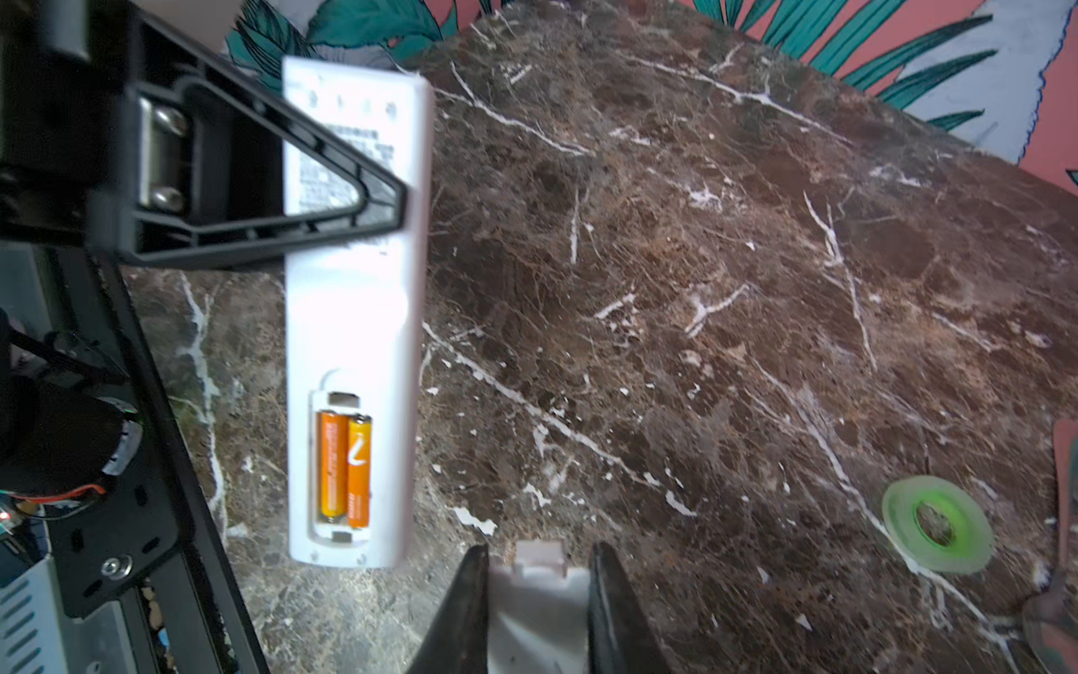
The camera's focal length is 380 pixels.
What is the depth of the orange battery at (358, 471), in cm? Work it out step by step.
Physical span ≈ 4.4 cm
Edge pixels: (357, 527), (360, 415)
Span in the image = √((360 − 357)² + (527 − 415)²) = 112 px
Distance = focal length × physical span / span in the image = 380 × 4.4 / 112 = 14.9 cm
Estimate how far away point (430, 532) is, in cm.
24.9
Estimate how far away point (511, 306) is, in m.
0.319
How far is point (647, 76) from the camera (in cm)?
44.1
